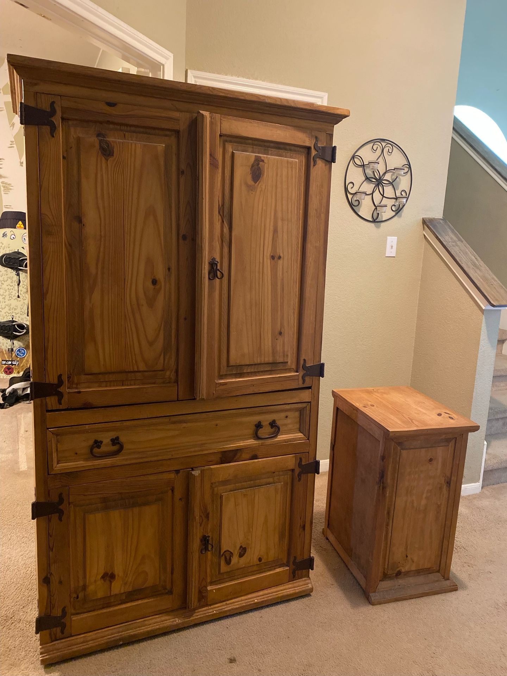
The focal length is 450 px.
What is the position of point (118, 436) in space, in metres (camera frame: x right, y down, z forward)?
(-0.43, 0.31, 1.45)

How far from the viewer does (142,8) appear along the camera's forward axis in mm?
1875

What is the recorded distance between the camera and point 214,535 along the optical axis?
1606mm

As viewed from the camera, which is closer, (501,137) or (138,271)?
(138,271)

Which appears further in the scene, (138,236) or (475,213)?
(475,213)

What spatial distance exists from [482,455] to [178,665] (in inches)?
75.3

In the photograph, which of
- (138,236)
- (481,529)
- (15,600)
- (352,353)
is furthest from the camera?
(352,353)

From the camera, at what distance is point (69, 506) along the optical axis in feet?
4.64

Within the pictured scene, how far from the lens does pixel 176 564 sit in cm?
158

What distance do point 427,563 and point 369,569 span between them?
0.90 feet

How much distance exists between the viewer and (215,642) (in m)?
1.56

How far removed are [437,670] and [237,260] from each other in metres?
1.49

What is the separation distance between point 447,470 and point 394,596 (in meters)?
0.54

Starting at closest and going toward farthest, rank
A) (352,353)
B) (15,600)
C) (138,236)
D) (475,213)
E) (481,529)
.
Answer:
(138,236) → (15,600) → (481,529) → (352,353) → (475,213)

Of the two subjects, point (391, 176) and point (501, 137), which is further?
point (501, 137)

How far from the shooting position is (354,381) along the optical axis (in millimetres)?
2725

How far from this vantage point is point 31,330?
1296mm

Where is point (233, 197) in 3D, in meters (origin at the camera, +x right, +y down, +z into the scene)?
(-0.06, -0.44, 1.43)

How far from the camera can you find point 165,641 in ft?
5.12

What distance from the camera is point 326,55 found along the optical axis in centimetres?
233

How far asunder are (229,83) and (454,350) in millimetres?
1804

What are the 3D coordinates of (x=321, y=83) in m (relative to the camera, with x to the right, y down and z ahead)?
(0.35, -1.32, 2.35)

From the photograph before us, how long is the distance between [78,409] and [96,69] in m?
0.97
